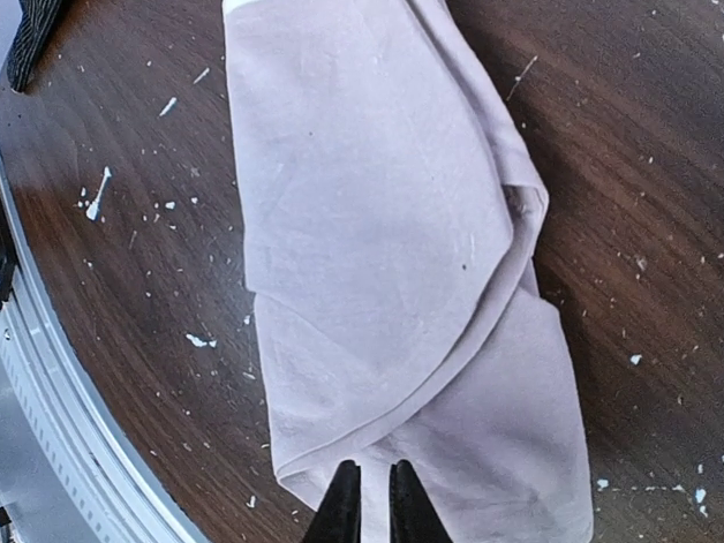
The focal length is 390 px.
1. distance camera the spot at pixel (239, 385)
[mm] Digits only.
142
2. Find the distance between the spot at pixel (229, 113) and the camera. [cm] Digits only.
13.9
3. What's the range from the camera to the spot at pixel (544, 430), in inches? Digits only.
3.8
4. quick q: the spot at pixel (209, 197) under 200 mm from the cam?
yes
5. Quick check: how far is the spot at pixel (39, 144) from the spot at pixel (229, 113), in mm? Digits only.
201
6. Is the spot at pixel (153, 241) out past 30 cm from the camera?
no
